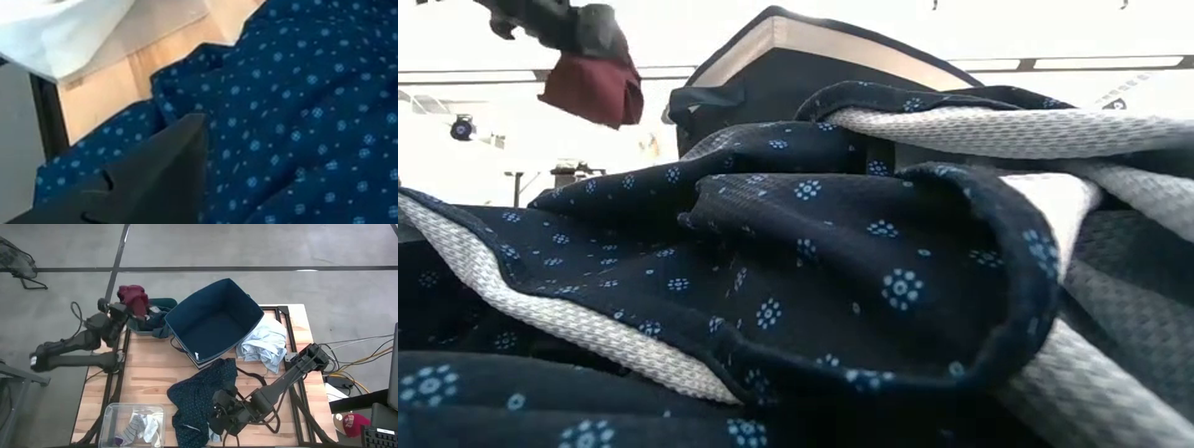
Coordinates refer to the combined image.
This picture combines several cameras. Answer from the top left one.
(1) Please report the distance between the lens and the spot at pixel (386, 108).
Solution: The spot at pixel (386, 108) has a depth from the camera of 20.5 cm.
(2) How far into the scene is the shirt seen at (355, 97), counting from the camera?
Solution: The z-distance from the camera to the shirt seen at (355, 97) is 21.2 cm.
(3) Let me know the depth of the spot at pixel (379, 65).
Solution: Looking through the camera, the spot at pixel (379, 65) is about 22.2 cm away.
